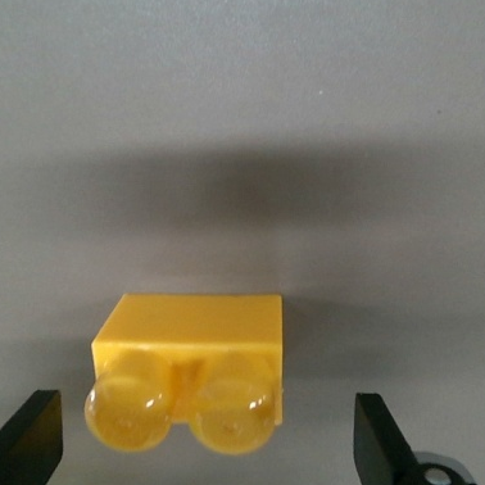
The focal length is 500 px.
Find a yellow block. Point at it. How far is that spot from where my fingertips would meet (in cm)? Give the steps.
Where the fingertips would meet: pixel (210, 404), depth: about 16.4 cm
Yellow block: pixel (195, 358), depth: about 15.8 cm
Ahead = object depth - fingertip depth = 15.8 - 16.4 = -0.6 cm
Right of the fingertips: about -0.4 cm
Down from the fingertips: about -1.7 cm
Distance = sqrt(ahead^2 + right^2 + down^2) = sqrt((-0.6)^2 + (-0.4)^2 + (-1.7)^2) = 1.8 cm
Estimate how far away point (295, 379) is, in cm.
20.6
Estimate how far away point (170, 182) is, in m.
0.182
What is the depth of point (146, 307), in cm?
18.3
